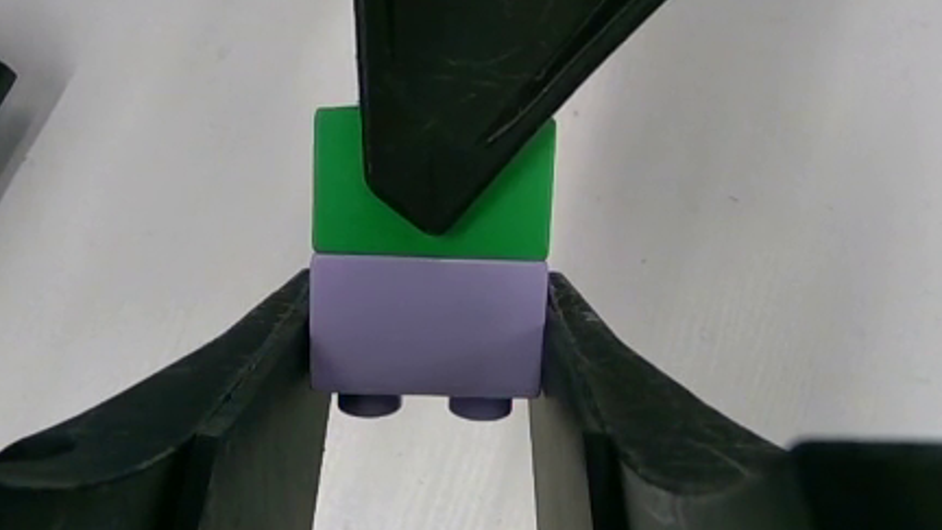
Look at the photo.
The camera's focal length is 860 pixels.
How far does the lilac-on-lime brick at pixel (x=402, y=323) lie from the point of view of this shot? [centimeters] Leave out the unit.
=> 11.2
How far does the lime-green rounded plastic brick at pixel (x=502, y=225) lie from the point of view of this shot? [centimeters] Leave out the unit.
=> 11.1
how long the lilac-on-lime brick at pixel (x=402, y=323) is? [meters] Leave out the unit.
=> 0.030
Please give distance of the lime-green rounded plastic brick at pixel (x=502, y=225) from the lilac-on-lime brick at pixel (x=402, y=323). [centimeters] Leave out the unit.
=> 1.8
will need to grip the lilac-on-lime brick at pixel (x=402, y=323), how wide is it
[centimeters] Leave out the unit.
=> 1.8
